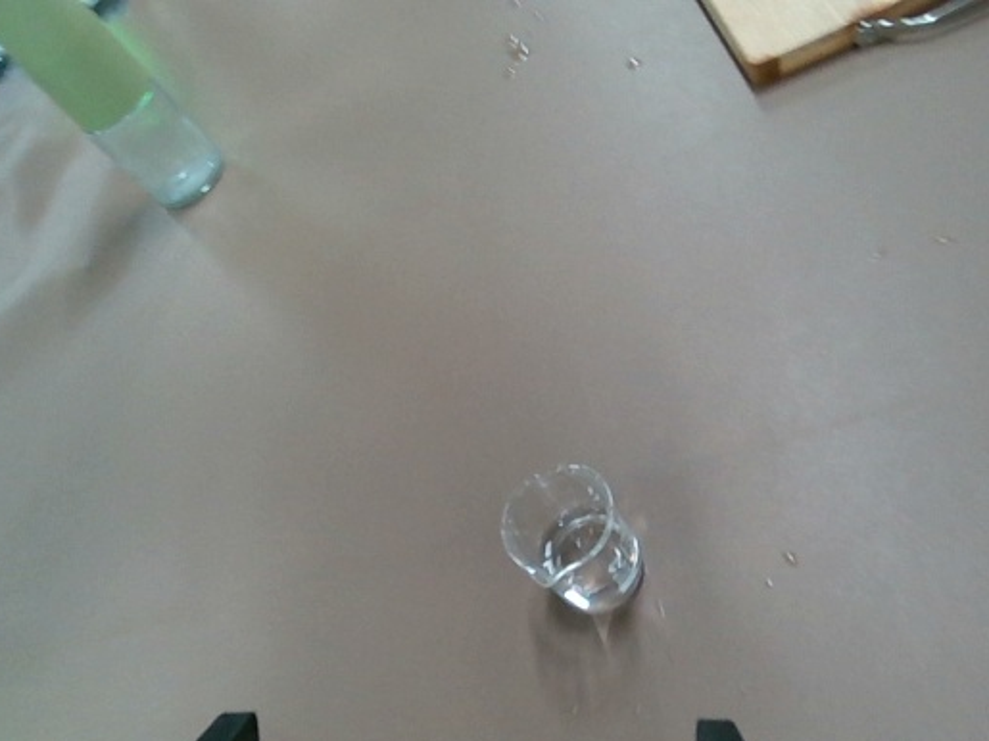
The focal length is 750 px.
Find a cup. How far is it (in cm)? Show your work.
Pixel: (569, 538)
Endpoints: (524, 569), (622, 517)
Apparent span = √((622 − 524)² + (569 − 517)²) = 111 px
True span ≈ 5.4 cm
Depth = focal length × true span ÷ apparent span = 750 × 5.4 ÷ 111 = 36.5 cm
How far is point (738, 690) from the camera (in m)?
0.298
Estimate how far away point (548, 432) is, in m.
0.391
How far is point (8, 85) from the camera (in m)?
0.966
